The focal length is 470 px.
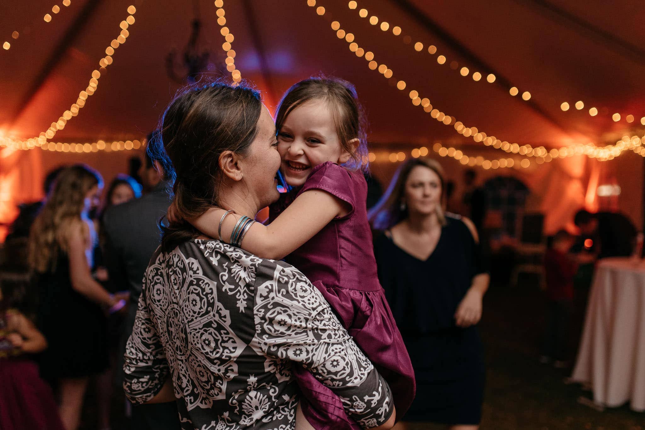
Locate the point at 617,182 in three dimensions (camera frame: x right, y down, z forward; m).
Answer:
(4.54, -0.50, 7.28)

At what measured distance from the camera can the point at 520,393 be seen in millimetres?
3807

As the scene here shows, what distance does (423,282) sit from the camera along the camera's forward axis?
87.3 inches

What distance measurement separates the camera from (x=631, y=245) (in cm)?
435

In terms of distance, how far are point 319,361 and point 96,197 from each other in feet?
9.23

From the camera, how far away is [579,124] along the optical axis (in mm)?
7164

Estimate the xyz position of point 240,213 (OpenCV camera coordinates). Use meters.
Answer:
(-0.18, 0.00, 1.02)

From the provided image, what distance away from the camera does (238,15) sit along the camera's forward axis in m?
4.96

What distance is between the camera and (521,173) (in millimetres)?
9891

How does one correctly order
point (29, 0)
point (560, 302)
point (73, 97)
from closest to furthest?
point (29, 0)
point (73, 97)
point (560, 302)

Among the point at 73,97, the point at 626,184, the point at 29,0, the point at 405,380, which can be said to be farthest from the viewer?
the point at 626,184

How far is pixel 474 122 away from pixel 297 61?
335 cm

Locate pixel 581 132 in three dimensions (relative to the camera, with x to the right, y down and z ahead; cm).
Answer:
(417, -133, 762)

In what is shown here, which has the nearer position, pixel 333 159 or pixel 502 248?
pixel 333 159

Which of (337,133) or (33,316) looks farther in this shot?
(33,316)

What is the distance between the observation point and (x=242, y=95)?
38.5 inches

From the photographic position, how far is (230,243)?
3.11ft

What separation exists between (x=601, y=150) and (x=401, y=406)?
8211mm

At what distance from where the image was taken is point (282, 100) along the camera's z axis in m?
1.38

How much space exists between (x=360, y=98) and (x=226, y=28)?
2.15 metres

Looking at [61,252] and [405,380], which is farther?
[61,252]

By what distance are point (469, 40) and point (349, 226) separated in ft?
15.1

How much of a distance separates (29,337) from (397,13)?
4.35 m
